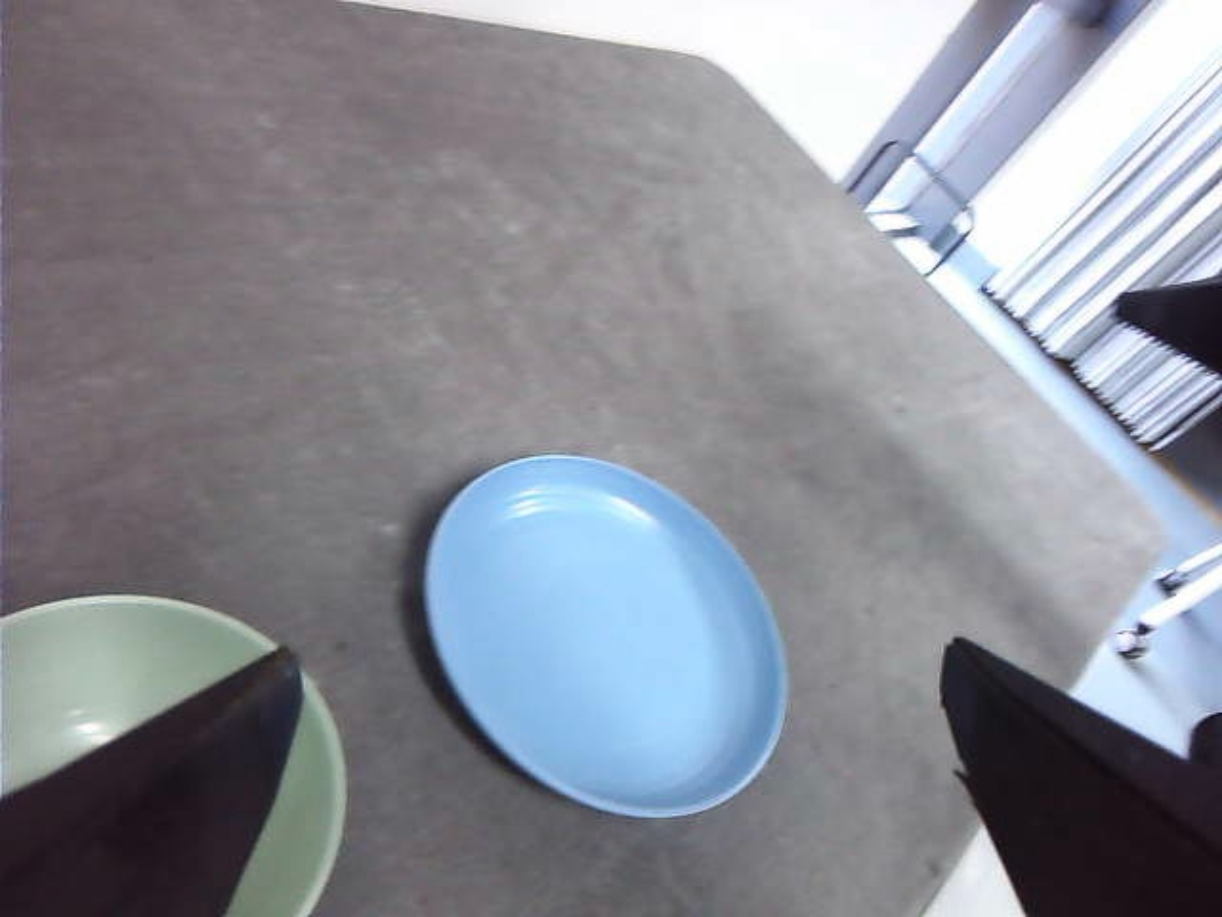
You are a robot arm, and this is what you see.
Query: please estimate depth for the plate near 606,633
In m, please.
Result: 0.452 m
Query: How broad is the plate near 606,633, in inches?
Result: 7.9 in
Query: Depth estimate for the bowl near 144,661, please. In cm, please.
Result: 31.0 cm
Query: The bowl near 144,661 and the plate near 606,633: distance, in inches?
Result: 8.5 in
